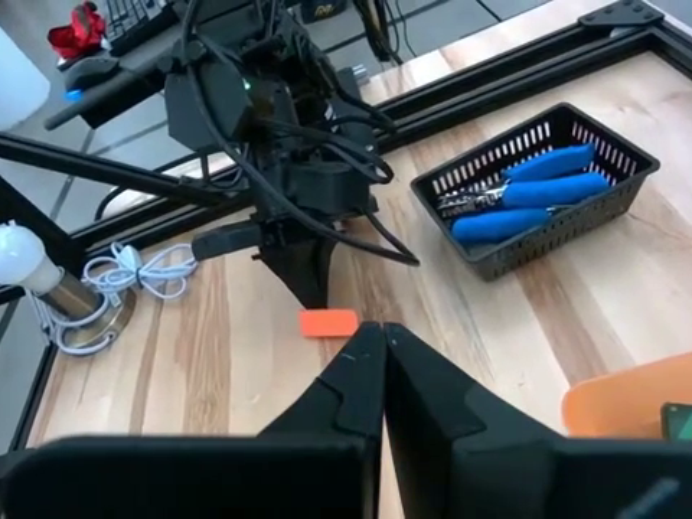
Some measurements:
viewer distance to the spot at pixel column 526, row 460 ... 0.040 m
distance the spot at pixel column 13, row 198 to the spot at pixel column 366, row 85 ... 0.464 m
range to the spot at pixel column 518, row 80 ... 0.522 m
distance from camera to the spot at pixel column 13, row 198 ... 0.530 m
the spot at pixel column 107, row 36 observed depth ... 0.995 m
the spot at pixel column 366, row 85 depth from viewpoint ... 0.653 m
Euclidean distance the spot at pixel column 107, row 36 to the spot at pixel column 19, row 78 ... 3.530 m
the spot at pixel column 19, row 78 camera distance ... 3.663 m
